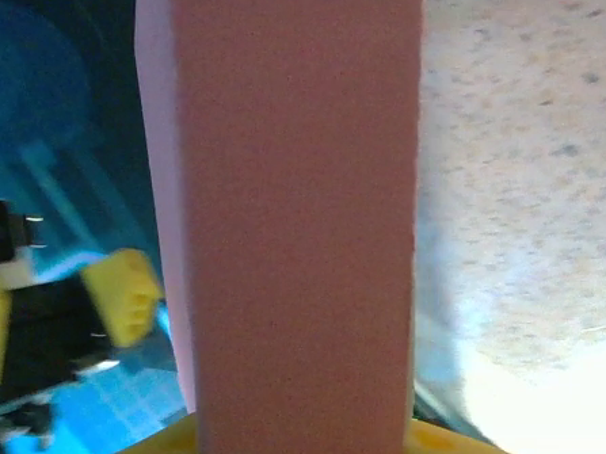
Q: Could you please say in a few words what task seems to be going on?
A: Gripping or handling a block-like object
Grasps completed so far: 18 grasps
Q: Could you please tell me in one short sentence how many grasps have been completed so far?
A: So far, 18 grasps have been completed.
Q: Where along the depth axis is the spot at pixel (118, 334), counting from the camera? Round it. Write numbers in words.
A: thirty-two centimetres
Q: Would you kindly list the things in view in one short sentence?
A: In view are a long pinkish-brown block, a speckled pale surface, a blurry yellow and black object, a dark blue area, and yellow parts at the bottom edge.
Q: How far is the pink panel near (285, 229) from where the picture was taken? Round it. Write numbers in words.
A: five centimetres
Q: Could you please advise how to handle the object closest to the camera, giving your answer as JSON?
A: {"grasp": "hold it by its two long sides", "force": "gentle but steady", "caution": "move slowly, as it blocks much of the camera's view"}
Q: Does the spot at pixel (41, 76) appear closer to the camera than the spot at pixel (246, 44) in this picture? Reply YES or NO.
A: NO
